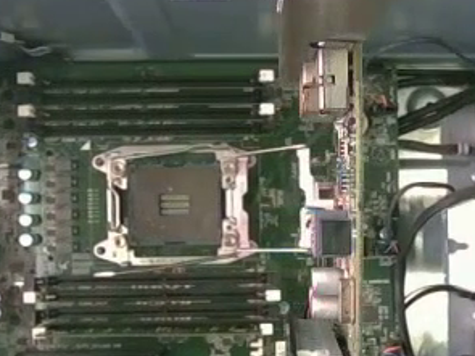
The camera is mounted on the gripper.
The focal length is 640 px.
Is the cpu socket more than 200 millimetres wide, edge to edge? No.
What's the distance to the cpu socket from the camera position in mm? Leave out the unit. 402
